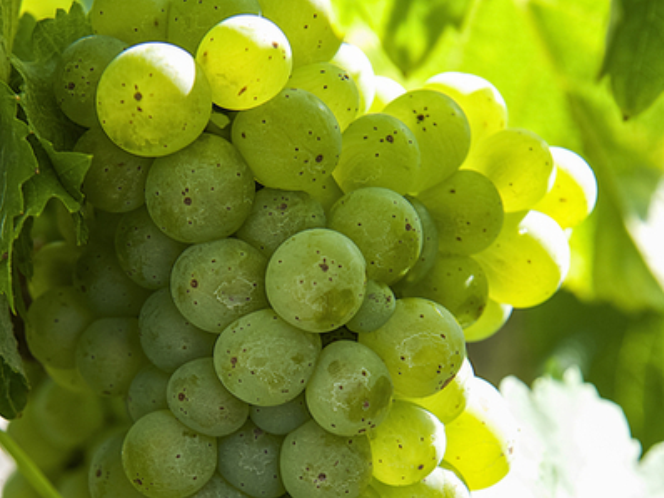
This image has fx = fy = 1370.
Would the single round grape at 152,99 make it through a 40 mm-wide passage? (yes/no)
Yes.
